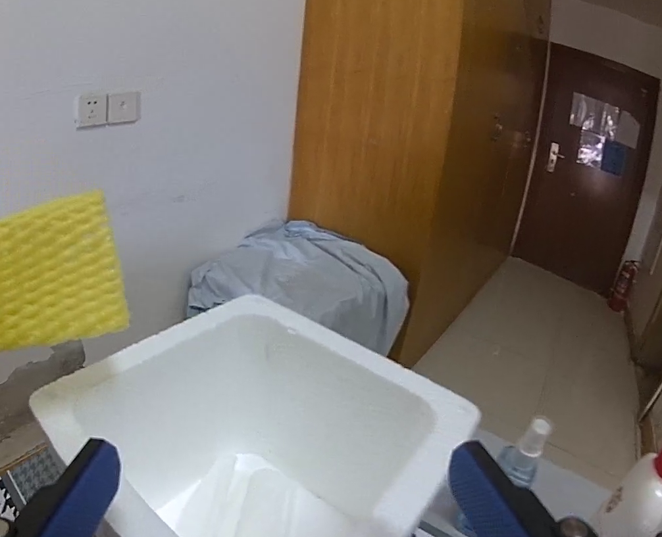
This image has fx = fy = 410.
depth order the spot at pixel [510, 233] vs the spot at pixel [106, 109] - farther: The spot at pixel [510, 233].
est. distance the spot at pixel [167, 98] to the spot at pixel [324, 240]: 73 cm.
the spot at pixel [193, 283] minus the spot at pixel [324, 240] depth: -23 cm.
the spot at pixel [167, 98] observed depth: 100 cm.
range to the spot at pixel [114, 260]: 15 cm.
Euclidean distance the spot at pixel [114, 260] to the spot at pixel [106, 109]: 94 cm.
